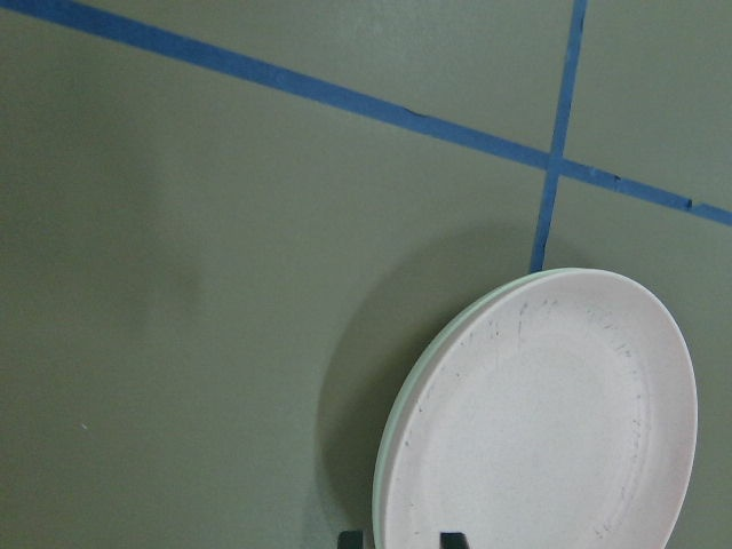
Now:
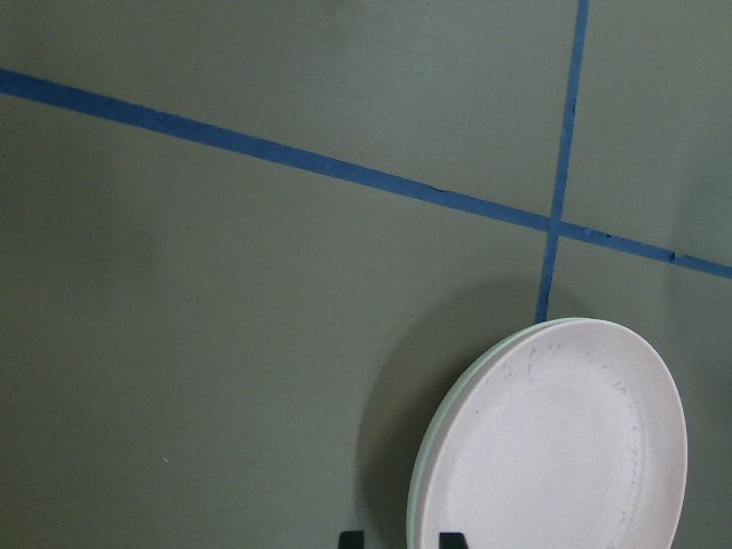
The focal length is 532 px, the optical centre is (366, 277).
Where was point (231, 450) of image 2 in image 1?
[164, 414]
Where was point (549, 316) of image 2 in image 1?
[546, 265]
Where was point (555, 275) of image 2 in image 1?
[554, 220]
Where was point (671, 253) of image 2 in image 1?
[688, 200]
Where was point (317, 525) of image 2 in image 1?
[270, 501]
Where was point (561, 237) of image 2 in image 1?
[561, 177]
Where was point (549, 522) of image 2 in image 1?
[539, 498]
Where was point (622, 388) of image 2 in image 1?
[627, 351]
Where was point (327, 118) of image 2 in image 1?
[279, 19]
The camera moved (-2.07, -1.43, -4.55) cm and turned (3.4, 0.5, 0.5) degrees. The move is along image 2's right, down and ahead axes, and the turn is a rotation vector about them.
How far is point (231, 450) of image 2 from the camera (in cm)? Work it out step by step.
Same point in image 1: (164, 414)
Lens distortion: small
Corrected for the turn = (164, 414) rotated by (-3.4, -0.5, -0.5) degrees = (156, 451)
Shift in x = 156 - 231 = -75 px
Pixels from centre = 156 - 366 = -210 px
Depth = (focal length * move right - pixels from centre * move ahead) / shift = (532 * (-2.07) - (-210) * (-4.55)) / (-75) = (-1101.24 - 955.5) / (-75) = -2056.74 / (-75) = 27.4 cm
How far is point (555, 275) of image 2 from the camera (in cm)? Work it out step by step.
Same point in image 1: (554, 220)
Lens distortion: small
Corrected for the turn = (554, 220) rotated by (-3.4, -0.5, -0.5) degrees = (548, 250)
Shift in y = 250 - 275 = -25 px
Pixels from centre = 250 - 277 = -27 px
Depth = (focal length * move down - pixels from centre * move ahead) / shift = (532 * (-1.43) - (-27) * (-4.55)) / (-25) = (-760.76 - 122.85) / (-25) = -883.61 / (-25) = 35.3 cm
